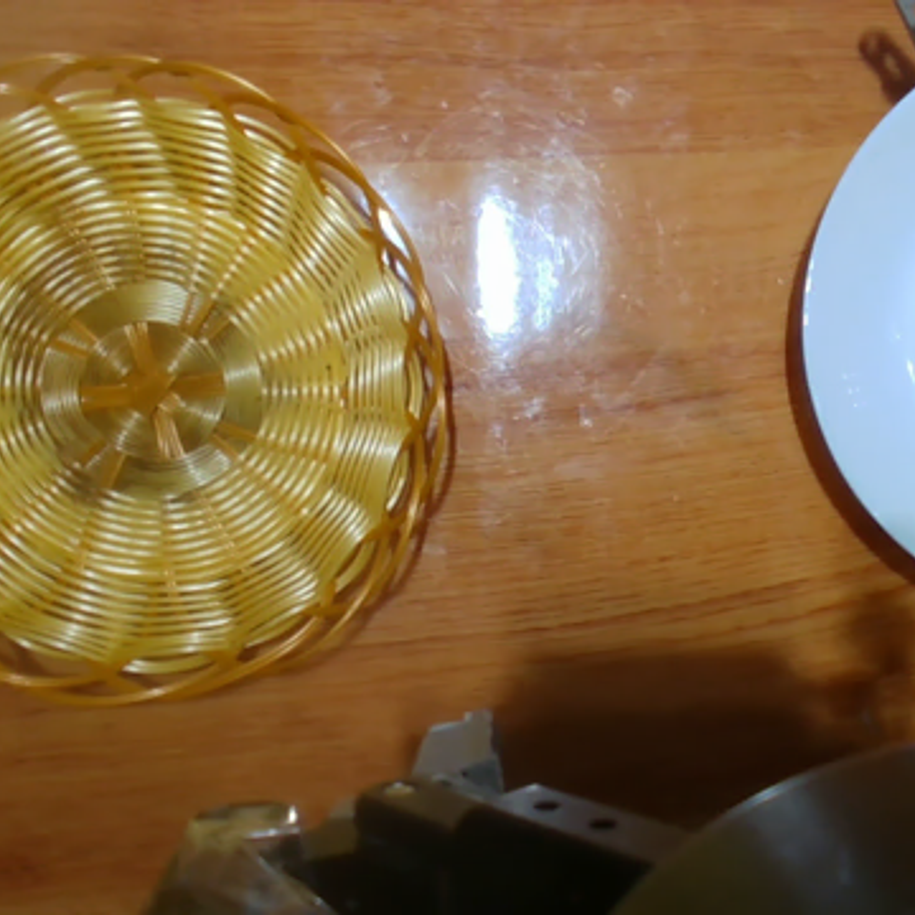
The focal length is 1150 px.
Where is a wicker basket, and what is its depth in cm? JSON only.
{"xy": [123, 341], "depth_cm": 41.4}
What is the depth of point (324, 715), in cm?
42.9
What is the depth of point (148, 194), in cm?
40.7
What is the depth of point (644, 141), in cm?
42.3
